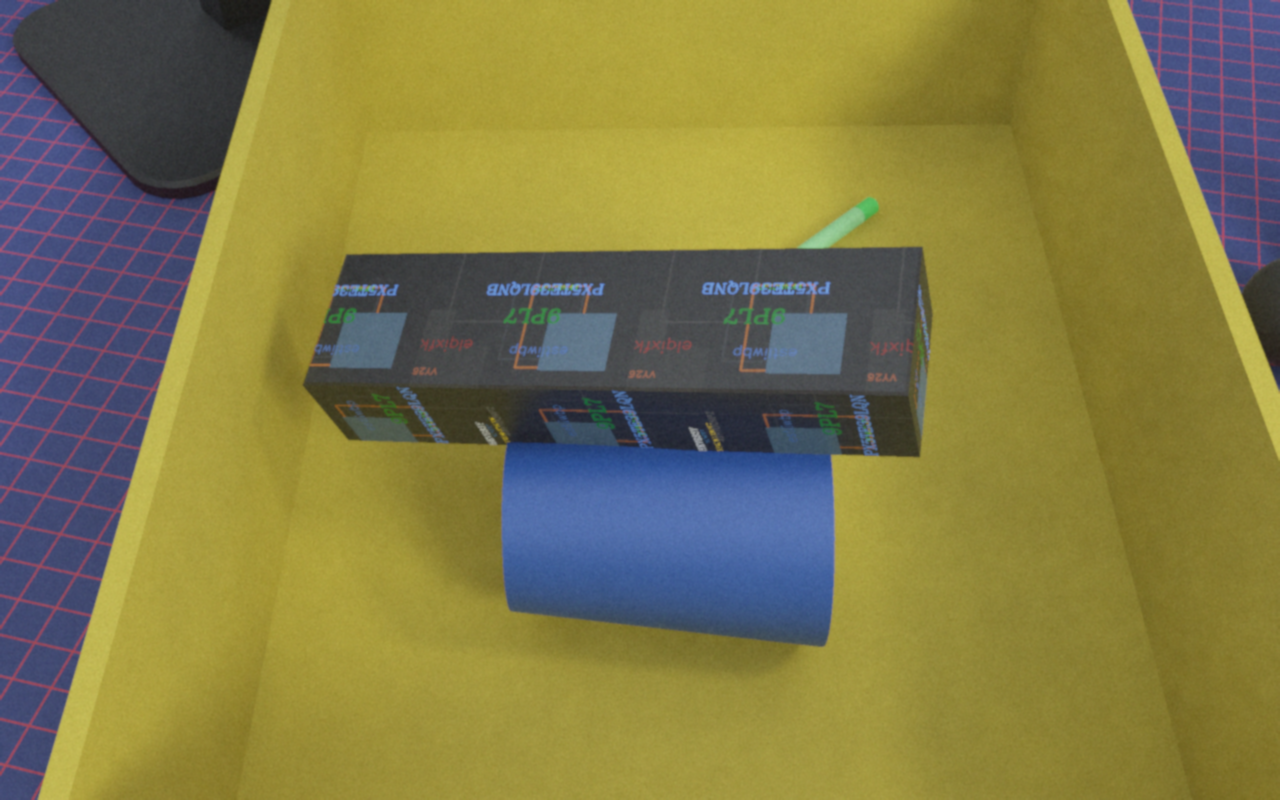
The distance separating the box near (632, 349) and point (490, 665) is roughly 0.123m.
The distance from the camera to point (895, 48) is 0.625m.
The camera sees point (770, 490) at a depth of 0.427m.
In this image, the depth of the box near (632, 349) is roughly 0.419m.
Measured from the camera, the cup near (671, 539) is 0.429m away.
Ranking point (250, 174) and point (345, 147) by depth, the farther comes out as point (345, 147).
Along the camera's viewing axis, point (490, 665) is 0.474m out.
From the cup near (671, 539) to point (345, 147) it is 0.267m.
